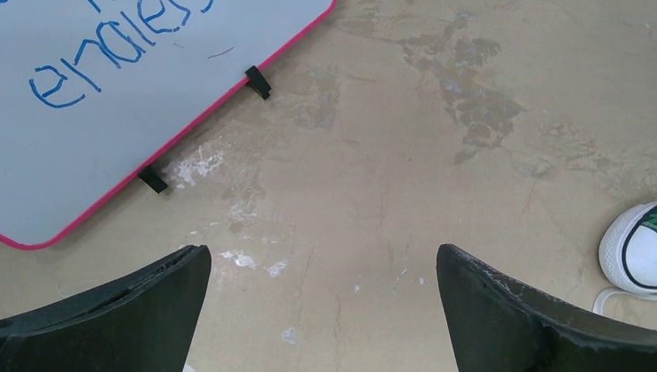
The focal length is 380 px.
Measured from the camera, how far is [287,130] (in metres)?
0.439

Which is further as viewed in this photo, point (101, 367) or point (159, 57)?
point (159, 57)

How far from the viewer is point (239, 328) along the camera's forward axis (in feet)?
1.287

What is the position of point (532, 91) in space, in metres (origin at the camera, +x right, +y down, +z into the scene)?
(0.256, -0.118, 0.467)

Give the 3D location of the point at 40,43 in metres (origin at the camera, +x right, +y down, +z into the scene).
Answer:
(-0.230, -0.114, 0.311)

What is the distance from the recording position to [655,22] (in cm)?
50.0

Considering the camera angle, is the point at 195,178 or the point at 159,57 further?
the point at 195,178

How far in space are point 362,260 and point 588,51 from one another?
405 millimetres

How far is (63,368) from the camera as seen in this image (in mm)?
71

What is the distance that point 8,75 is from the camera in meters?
0.308

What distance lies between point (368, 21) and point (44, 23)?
33.0cm

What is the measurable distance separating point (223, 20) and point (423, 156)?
25.8 centimetres

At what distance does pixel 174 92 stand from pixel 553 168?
43.3cm

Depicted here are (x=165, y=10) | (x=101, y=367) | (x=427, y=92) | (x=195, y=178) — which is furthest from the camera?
(x=427, y=92)

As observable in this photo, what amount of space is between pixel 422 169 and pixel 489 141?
91 millimetres

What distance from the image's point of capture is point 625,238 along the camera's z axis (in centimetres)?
39.9

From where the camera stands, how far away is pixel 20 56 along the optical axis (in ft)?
1.009

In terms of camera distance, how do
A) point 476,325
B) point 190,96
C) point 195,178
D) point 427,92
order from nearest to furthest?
point 476,325
point 190,96
point 195,178
point 427,92

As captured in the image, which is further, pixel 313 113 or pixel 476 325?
pixel 313 113

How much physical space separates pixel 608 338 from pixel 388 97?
416 mm

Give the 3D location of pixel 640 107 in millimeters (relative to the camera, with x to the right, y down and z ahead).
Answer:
(400, -100, 471)

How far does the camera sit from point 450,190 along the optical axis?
435 millimetres

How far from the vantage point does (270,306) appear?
0.398 meters
